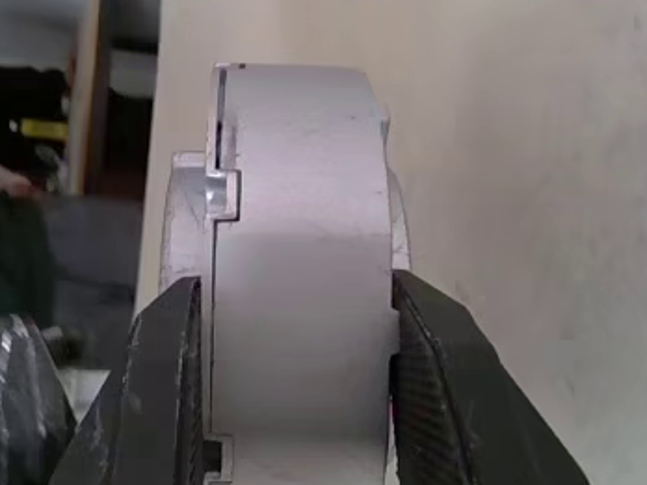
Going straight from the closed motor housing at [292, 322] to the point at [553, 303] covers 10 centimeters.
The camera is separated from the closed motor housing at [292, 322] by 9 centimeters.
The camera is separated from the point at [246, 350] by 9 centimeters.
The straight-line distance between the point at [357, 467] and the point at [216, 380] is 2 centimeters.
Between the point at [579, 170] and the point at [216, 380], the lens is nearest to the point at [216, 380].
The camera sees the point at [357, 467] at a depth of 10 centimeters.
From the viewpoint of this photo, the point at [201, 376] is 8 centimeters away.
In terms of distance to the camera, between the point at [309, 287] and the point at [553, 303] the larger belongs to the point at [553, 303].
